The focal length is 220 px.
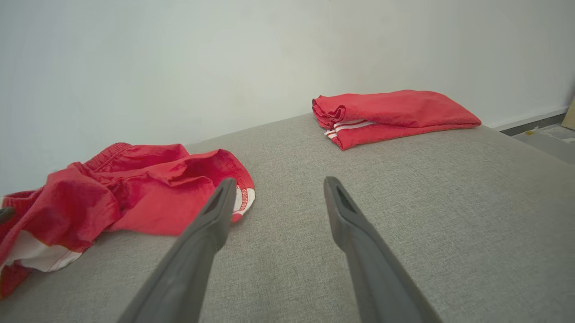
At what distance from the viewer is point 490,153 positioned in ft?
0.803

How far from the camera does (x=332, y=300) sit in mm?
154

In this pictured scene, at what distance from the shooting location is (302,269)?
0.571 feet

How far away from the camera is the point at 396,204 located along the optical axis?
0.206 metres

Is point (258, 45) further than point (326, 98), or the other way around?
point (258, 45)

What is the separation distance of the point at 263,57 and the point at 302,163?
376 mm

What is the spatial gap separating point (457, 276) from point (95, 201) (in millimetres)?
336

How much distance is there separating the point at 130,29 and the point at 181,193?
471mm

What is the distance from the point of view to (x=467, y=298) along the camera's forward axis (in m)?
0.139

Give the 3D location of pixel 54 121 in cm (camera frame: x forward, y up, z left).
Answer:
(52.9, 14.0, 59.3)

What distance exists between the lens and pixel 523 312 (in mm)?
126

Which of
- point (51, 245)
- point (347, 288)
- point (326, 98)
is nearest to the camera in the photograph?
point (347, 288)

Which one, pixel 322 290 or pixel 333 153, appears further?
pixel 333 153

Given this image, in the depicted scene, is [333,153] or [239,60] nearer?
[333,153]

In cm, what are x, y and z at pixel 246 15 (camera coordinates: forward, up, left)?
(48.5, 36.2, 9.3)

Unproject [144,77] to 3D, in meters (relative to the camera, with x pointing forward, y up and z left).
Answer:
(0.515, 0.237, 0.344)

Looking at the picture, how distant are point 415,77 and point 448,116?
387mm

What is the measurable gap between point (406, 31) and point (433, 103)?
35.4 centimetres

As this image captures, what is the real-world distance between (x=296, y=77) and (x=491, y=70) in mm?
578

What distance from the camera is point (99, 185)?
22.5 centimetres

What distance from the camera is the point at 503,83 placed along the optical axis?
2.127 ft

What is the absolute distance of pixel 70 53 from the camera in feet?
1.532

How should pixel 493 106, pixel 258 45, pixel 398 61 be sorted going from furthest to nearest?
1. pixel 493 106
2. pixel 398 61
3. pixel 258 45
